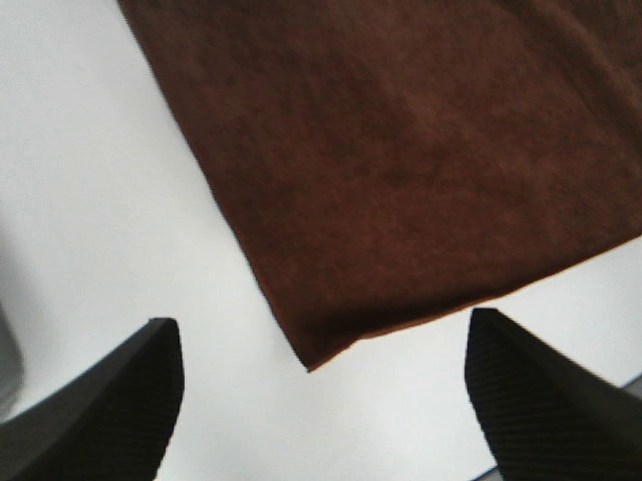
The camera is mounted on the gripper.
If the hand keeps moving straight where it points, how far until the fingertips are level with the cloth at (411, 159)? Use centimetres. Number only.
23.4
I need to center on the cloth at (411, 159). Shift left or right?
right
